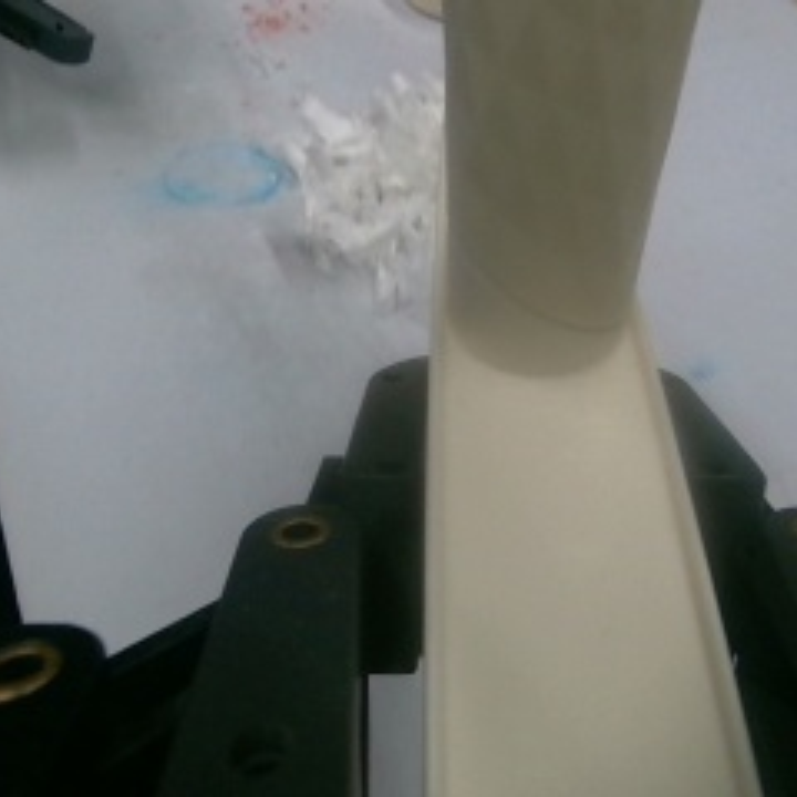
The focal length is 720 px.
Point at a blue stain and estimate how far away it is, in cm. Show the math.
Location: (227, 174)
Opposite edges: (164, 174), (290, 174)
Size in the image = 290 − 164 = 126 px
Real size ≈ 5.2 cm
Distance = focal length × real size ÷ size in the image = 720 × 5.2 ÷ 126 = 29.7 cm
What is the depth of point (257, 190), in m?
0.299
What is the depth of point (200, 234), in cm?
27.9
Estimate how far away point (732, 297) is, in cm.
28.9
